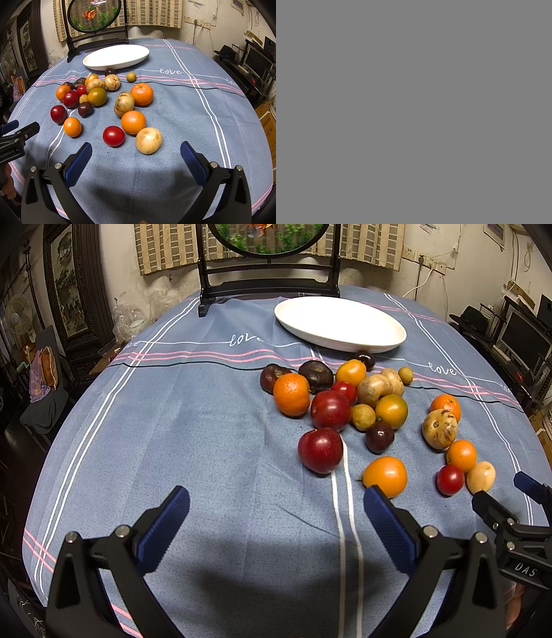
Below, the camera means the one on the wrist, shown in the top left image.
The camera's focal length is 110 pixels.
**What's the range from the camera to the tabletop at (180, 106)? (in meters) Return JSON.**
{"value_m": 0.204}

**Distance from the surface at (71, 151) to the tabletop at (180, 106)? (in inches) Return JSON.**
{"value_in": 8.9}

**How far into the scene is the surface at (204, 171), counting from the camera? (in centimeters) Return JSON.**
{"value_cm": 5.7}

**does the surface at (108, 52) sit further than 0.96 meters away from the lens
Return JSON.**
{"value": false}

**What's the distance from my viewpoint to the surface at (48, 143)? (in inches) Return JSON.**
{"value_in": 6.1}

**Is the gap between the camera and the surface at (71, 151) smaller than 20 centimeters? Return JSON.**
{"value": true}

